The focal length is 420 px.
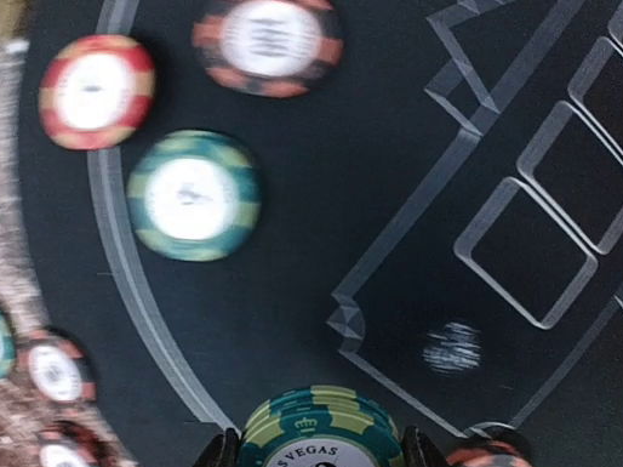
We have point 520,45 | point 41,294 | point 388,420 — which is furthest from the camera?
point 41,294

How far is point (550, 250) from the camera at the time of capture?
0.414ft

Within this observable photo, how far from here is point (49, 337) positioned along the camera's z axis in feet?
0.46

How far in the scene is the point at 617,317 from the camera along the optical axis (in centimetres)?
12.7

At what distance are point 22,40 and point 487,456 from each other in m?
0.25

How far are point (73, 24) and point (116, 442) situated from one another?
0.562 feet

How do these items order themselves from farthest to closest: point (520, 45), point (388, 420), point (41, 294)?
point (41, 294)
point (520, 45)
point (388, 420)

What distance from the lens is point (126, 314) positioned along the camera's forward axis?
0.14 m

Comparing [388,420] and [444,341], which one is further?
[444,341]

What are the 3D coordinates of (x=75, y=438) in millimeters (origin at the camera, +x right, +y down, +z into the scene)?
(-103, 88, 145)

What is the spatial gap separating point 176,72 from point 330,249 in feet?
0.26

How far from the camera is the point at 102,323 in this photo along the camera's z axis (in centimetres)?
14.1

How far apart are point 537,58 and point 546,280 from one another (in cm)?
7.7

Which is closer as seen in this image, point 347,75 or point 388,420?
point 388,420

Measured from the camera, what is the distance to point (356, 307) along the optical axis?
0.13m

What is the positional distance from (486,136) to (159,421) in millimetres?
158

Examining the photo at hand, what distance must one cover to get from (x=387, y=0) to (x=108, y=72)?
0.09m

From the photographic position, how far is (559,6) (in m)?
0.12

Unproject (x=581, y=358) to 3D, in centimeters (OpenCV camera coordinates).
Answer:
(10.2, 4.7, 12.9)

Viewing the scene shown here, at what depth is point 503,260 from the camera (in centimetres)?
12.8

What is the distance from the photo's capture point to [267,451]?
8.0cm

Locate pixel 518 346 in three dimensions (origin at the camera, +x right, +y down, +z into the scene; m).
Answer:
(0.073, 0.040, 0.131)
